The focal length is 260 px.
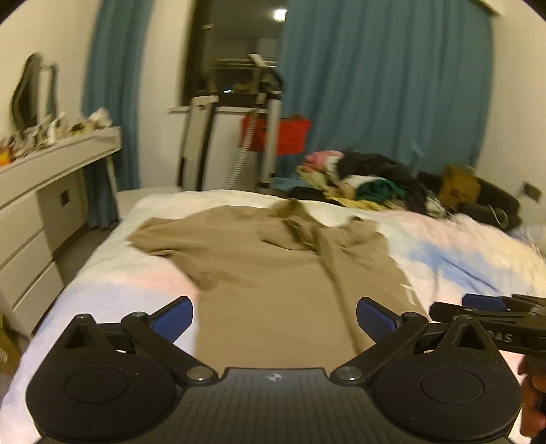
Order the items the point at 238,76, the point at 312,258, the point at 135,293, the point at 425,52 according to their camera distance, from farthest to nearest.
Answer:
the point at 238,76 > the point at 425,52 > the point at 312,258 > the point at 135,293

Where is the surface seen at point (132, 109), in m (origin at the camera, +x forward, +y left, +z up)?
(1.553, 1.104, 0.975)

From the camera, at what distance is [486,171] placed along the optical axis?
4.794ft

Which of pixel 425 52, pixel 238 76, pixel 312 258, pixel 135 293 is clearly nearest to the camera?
pixel 135 293

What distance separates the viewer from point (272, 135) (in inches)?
44.36

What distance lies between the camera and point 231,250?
426mm

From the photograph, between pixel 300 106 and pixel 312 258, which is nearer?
pixel 312 258

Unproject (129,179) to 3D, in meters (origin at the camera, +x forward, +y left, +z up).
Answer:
(1.808, 1.208, 0.471)

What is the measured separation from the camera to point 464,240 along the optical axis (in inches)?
23.40

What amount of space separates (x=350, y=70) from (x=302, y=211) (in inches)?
54.60

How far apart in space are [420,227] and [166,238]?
64.1 centimetres

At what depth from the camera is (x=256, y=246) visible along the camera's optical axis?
1.470ft

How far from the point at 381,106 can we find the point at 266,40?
3.196 ft

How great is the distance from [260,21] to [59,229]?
7.223ft

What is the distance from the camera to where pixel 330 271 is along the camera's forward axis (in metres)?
0.40

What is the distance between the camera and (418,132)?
1487mm

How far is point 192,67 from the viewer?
1.57 metres

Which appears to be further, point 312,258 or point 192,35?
point 192,35

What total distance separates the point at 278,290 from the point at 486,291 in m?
0.49

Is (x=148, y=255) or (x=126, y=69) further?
(x=126, y=69)

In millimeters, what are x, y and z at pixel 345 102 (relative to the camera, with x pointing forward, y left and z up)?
(1463, -450, 874)

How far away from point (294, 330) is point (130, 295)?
235 mm

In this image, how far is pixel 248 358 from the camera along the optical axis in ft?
0.89
